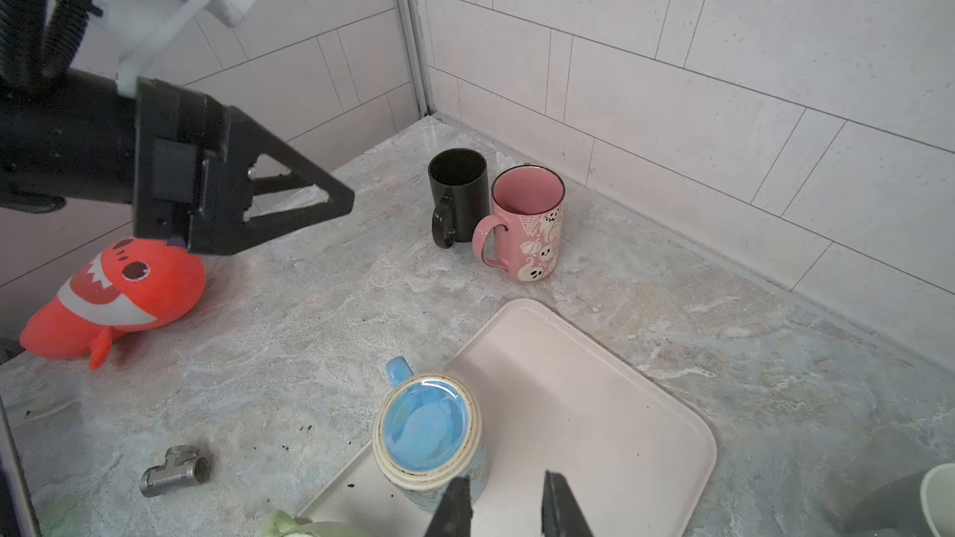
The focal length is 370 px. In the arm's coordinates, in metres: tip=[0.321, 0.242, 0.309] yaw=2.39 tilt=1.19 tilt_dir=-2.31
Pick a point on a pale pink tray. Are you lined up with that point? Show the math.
Pale pink tray: pixel (597, 416)
Going straight down, the gripper lands: below the image
Gap right in the image ≈ 0.092 m
Gap up in the image ≈ 0.140 m
Image right, in the arm's axes = (cos(yaw), sin(yaw)) = (cos(2.39), sin(2.39)) = (-0.731, 0.683)
Image up, in the arm's axes = (-sin(yaw), cos(yaw)) = (-0.683, -0.731)
Move = gap right × image right + gap up × image up = 0.092 × (-0.731, 0.683) + 0.140 × (-0.683, -0.731) = (-0.163, -0.040) m
New position = tip + move = (0.321, 0.242) + (-0.163, -0.040) = (0.158, 0.202) m
Distance to move = √((-0.163)² + (-0.040)²) = 0.168 m
Lined up (within 0.02 m)? 0.168 ≥ 0.02, so no
